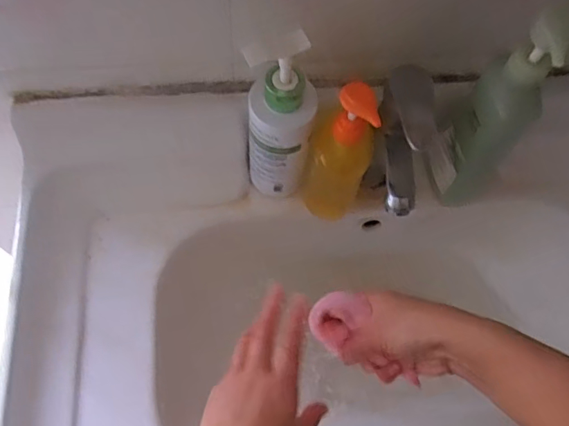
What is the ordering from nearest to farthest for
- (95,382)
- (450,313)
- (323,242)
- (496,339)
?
(496,339) < (450,313) < (95,382) < (323,242)

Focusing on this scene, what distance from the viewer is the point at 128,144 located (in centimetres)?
56.0

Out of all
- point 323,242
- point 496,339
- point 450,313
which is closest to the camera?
point 496,339

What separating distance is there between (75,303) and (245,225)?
20.7 cm

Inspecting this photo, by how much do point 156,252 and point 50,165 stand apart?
0.482 feet

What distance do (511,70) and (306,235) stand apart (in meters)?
0.296

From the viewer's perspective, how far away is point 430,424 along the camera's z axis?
535mm

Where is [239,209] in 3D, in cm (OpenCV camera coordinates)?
(-5.5, -0.4, 59.5)

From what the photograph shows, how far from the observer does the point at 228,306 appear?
58.7cm

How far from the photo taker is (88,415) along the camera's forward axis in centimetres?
49.0

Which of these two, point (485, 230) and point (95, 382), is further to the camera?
point (485, 230)

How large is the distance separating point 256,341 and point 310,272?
250 mm

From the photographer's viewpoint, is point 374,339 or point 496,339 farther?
point 374,339

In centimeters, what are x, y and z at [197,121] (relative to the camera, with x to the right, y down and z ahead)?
(-10.0, -10.5, 56.7)

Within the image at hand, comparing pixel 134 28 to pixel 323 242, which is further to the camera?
pixel 323 242

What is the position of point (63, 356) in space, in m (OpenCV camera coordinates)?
(-0.223, 0.145, 0.497)

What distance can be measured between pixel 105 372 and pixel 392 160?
365 millimetres

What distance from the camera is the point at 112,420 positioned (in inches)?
19.54

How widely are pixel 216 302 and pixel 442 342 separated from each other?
0.961 feet

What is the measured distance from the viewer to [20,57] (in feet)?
1.725

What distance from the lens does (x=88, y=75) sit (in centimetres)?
54.9

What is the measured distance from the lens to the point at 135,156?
0.562 meters

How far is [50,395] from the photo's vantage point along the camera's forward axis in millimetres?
478
